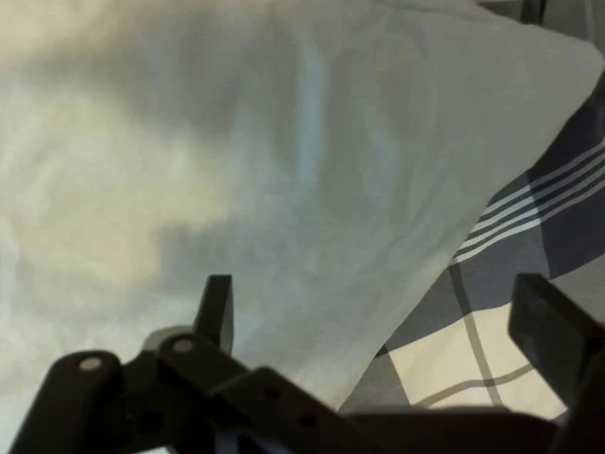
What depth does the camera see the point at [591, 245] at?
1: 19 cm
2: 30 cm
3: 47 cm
3
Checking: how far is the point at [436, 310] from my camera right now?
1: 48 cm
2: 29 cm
1
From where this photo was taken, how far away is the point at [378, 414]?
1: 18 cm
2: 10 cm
2
